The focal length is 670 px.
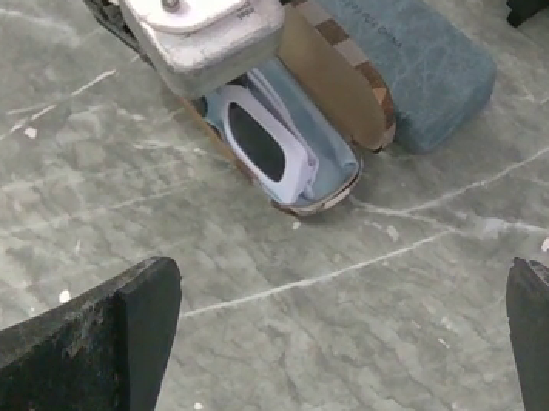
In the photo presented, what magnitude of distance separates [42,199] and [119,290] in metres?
0.31

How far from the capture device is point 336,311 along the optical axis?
357 mm

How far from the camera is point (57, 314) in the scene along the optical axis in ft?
0.37

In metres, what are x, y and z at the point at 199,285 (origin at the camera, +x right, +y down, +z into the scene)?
(-0.039, 0.044, 0.375)

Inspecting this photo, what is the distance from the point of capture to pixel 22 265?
0.40 m

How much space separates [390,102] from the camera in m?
0.33

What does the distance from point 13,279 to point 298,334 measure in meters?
0.16

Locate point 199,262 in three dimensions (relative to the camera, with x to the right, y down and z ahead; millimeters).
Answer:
(-40, 31, 381)

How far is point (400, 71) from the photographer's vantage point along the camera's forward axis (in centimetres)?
37.2

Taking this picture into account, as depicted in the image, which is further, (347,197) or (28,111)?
(28,111)

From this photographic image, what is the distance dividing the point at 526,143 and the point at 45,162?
0.29 metres

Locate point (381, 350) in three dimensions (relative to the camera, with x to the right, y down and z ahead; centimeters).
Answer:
(5.6, 7.5, 34.5)

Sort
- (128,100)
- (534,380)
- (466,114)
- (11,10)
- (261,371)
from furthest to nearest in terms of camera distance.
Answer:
1. (11,10)
2. (128,100)
3. (466,114)
4. (261,371)
5. (534,380)

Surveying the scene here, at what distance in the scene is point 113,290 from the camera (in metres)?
0.12

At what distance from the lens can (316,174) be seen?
13.65 inches

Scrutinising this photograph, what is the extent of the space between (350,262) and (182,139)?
13.0 cm

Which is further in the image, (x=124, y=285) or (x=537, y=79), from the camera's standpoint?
(x=537, y=79)

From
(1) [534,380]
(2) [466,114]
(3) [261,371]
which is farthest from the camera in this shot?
(2) [466,114]

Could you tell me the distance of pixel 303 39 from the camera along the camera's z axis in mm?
360

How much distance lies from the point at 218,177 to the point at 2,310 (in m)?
0.14

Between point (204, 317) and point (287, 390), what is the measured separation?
0.06 metres

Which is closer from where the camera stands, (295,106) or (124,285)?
(124,285)

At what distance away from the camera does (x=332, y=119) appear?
0.38 meters
